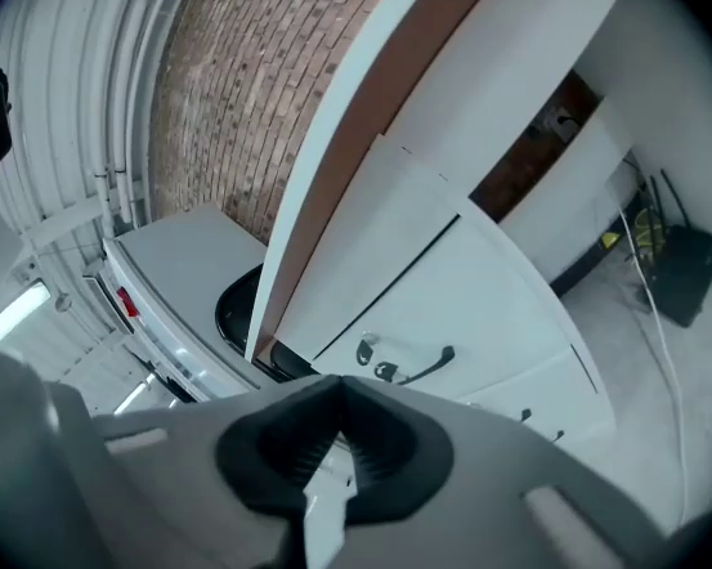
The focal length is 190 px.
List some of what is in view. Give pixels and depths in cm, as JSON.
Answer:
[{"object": "lock", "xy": [367, 346], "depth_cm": 20.6}]

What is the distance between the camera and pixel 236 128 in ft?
2.147

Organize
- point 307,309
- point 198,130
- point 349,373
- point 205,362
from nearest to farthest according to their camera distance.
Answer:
1. point 307,309
2. point 349,373
3. point 205,362
4. point 198,130

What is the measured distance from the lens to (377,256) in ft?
0.569

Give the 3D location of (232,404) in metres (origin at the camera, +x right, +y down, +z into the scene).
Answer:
(-0.044, 0.044, 0.056)

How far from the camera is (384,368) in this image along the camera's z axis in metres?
0.205

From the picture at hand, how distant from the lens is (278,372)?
51.1 centimetres

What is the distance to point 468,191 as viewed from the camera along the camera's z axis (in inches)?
4.79

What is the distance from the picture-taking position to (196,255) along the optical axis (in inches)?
24.36

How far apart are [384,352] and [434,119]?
0.776ft

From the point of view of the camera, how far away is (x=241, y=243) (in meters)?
0.782

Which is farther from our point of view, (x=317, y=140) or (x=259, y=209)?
(x=259, y=209)

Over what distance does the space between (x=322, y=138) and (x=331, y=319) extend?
7.89 inches

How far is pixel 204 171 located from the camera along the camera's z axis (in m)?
0.835

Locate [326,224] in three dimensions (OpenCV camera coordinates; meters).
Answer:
(-0.027, -0.055, 0.171)

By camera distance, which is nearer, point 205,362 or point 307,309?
point 307,309

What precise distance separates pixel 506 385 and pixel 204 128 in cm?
145.5

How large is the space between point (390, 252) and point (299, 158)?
106 millimetres
